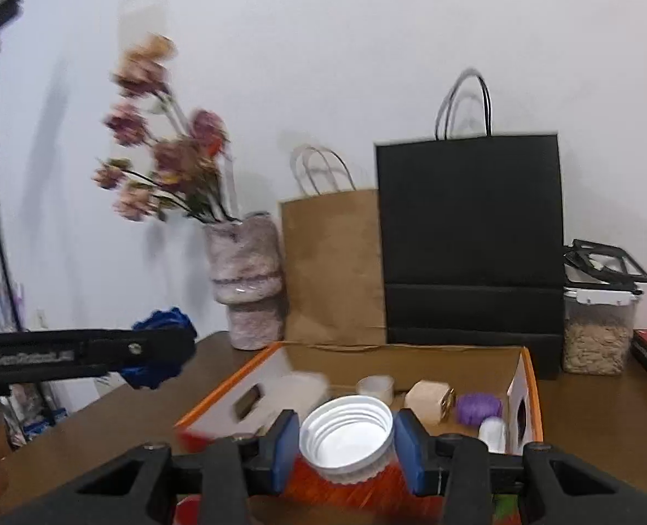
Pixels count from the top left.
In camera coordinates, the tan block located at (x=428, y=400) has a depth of 0.419 m.
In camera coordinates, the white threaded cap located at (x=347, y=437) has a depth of 0.129 m.
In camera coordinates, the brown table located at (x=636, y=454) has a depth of 0.284 m.
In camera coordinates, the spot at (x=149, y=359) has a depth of 0.165 m.
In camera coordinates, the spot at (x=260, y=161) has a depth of 0.759 m.
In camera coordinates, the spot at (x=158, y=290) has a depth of 0.993 m.
